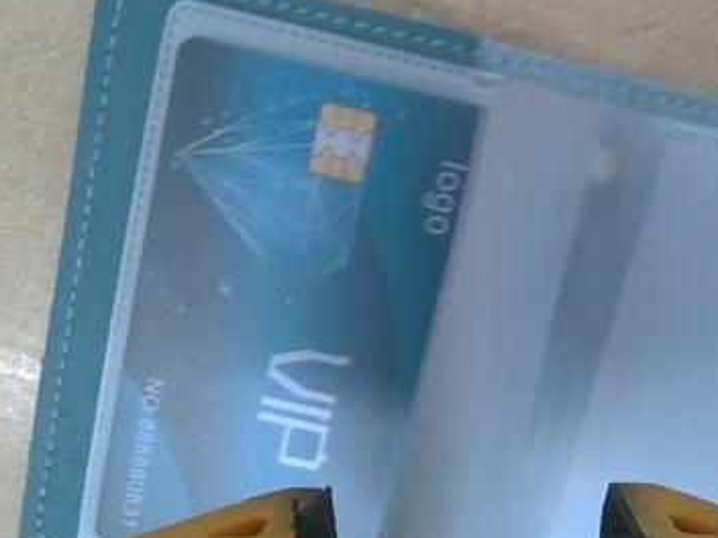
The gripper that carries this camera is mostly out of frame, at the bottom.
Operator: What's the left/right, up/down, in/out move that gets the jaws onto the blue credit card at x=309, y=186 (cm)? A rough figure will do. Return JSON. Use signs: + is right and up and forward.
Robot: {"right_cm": -3, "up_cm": 2, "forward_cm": 4}
